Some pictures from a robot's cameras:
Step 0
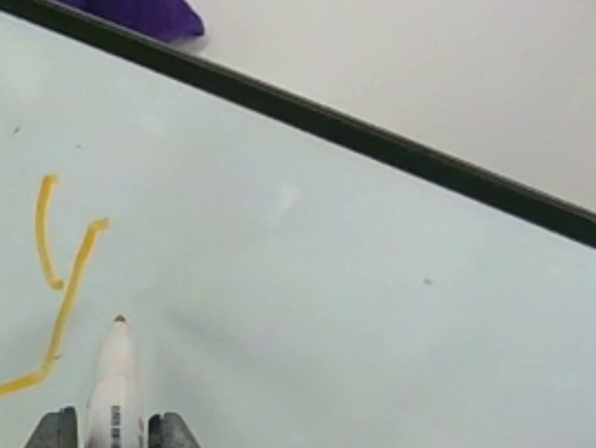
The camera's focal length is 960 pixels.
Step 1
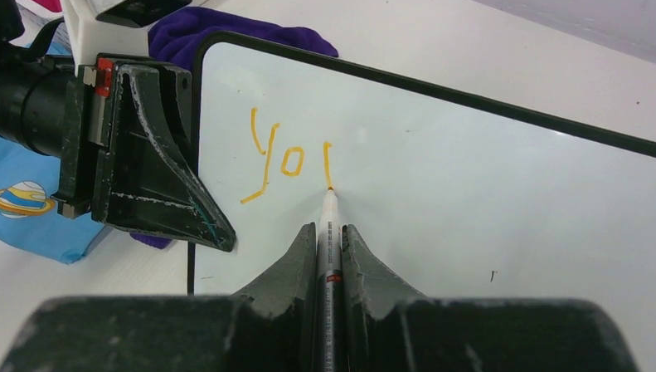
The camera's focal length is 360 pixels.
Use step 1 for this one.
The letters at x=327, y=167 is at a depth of 19.5 centimetres.
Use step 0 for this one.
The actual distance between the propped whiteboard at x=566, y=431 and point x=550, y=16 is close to 38.1 centimetres.
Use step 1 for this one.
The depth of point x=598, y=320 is 3.2 centimetres.
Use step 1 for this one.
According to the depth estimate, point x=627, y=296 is 18.2 centimetres from the camera.
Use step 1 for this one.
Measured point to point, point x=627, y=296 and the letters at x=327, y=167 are 17.2 centimetres apart.
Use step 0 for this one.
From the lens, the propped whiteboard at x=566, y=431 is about 19.5 centimetres away.
